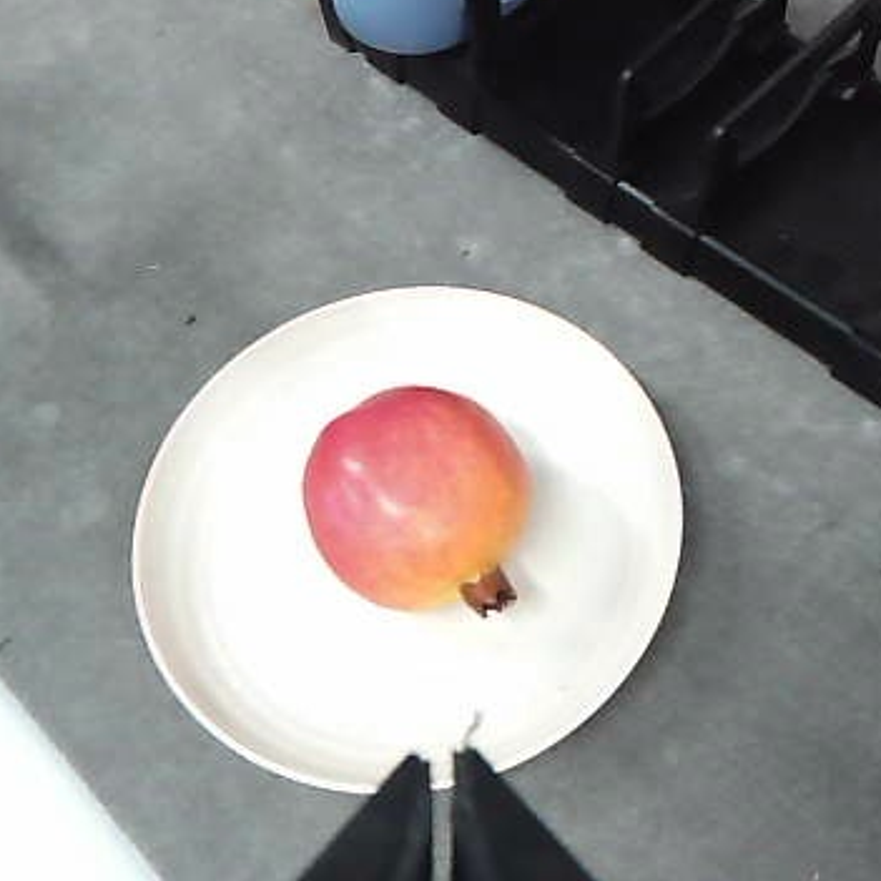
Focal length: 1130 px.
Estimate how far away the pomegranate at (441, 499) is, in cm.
39.0
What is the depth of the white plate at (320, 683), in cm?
41.5
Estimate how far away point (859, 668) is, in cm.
39.0
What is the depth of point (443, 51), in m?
0.50
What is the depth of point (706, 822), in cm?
37.6
